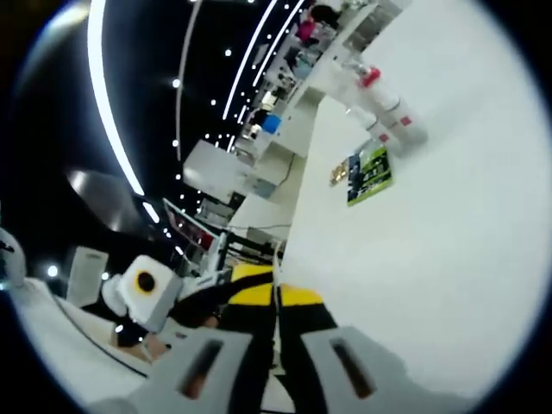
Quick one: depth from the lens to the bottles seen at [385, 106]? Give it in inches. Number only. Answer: 8
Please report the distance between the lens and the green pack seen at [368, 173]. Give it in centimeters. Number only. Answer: 32
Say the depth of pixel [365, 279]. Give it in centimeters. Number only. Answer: 22
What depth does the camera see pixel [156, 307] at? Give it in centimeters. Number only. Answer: 13
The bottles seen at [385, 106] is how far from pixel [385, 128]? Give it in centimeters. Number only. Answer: 4
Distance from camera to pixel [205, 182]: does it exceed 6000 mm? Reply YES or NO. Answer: NO.
